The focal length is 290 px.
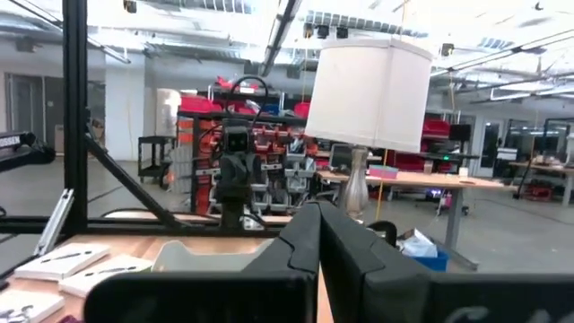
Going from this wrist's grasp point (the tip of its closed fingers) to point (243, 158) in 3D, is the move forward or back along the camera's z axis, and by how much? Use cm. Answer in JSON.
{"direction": "forward", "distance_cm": 47.9}

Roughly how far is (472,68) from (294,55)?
2.884m

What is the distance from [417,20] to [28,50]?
5.164 metres

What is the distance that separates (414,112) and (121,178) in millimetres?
656

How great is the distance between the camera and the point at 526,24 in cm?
377.6

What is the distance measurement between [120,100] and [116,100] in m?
0.064

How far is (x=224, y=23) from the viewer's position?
406.9 centimetres

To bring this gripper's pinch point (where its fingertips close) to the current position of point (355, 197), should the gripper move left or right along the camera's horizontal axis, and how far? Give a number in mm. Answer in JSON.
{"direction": "right", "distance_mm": 138}

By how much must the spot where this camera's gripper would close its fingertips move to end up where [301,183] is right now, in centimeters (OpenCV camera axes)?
(9.1, 14.5, 211.8)

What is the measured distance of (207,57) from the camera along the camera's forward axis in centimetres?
459.1

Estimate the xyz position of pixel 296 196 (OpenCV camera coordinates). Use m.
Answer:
(0.062, 0.271, 2.268)

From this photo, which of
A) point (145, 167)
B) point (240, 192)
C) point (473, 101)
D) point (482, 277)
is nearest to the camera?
point (482, 277)

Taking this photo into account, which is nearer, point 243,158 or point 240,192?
point 243,158

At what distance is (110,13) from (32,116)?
1.735 meters

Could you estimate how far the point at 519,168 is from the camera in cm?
484.7

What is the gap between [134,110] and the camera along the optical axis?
441.9cm

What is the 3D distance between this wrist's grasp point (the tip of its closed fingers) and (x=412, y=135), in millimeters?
525

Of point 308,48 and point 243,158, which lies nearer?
point 243,158

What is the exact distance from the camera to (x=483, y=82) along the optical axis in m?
4.796

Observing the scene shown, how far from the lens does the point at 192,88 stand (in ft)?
15.161

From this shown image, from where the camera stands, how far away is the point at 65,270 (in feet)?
1.600

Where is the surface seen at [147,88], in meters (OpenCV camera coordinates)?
(-2.185, -1.140, 4.510)

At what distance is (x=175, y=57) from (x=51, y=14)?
1569 mm

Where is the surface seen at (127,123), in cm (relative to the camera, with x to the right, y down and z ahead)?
(-244.0, -58.5, 441.6)

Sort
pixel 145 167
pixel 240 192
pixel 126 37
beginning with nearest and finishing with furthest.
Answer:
1. pixel 240 192
2. pixel 145 167
3. pixel 126 37

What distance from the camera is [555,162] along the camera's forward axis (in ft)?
15.073

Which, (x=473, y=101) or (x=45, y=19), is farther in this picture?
(x=473, y=101)
